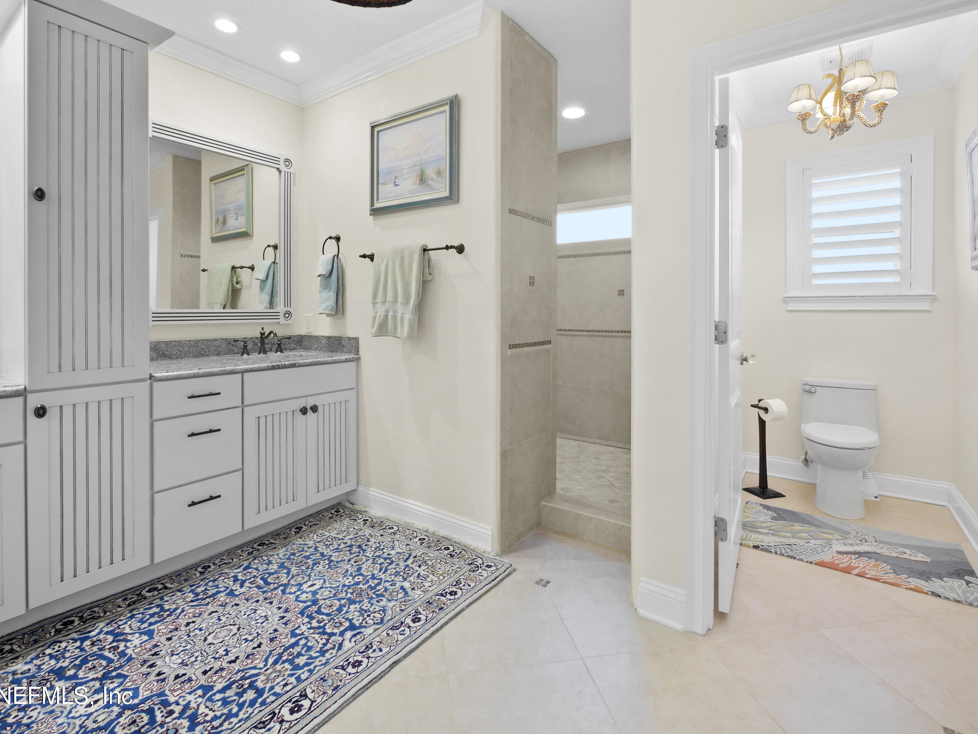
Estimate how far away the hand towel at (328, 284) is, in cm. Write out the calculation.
Opposite edges: (329, 254), (330, 314)
True span ≈ 36.1 cm
Apparent span = √((330 − 329)² + (314 − 254)²) = 60 px
Focal length ≈ 450 px
Distance from the camera = focal length × true span ÷ apparent span = 450 × 36.1 ÷ 60 = 270.8 cm
